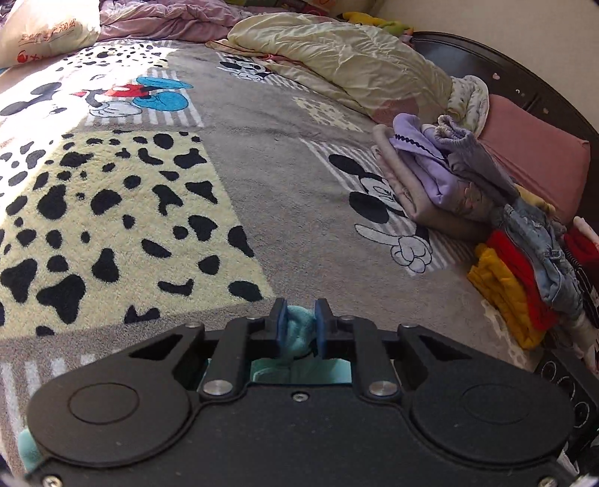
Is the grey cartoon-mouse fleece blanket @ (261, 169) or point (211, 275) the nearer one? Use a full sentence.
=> Of the grey cartoon-mouse fleece blanket @ (261, 169) and point (211, 275), the shallower in depth is point (211, 275).
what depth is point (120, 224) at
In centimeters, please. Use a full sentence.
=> The depth of point (120, 224) is 20.1 centimeters.
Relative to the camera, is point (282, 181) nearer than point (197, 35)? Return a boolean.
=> True
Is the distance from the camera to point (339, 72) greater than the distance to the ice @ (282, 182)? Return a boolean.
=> I can't spot any ice.
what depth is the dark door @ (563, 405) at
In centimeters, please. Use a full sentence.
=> I can't tell, because I don't see any dark door.
